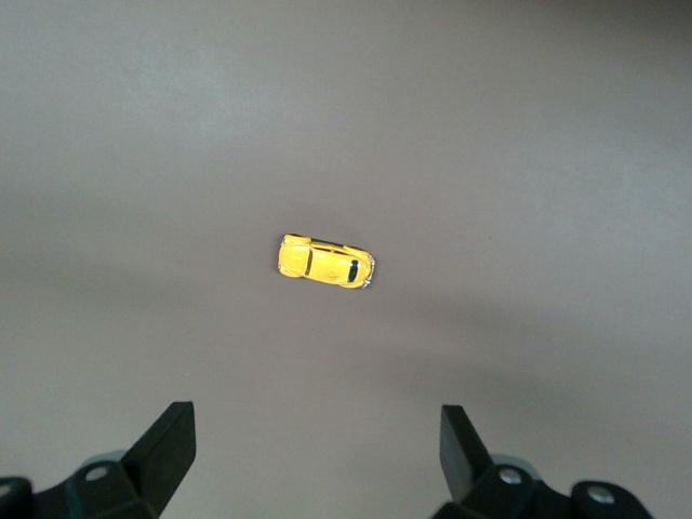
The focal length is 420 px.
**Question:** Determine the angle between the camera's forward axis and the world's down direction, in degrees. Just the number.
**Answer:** 10

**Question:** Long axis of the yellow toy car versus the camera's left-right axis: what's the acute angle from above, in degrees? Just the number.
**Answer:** 11

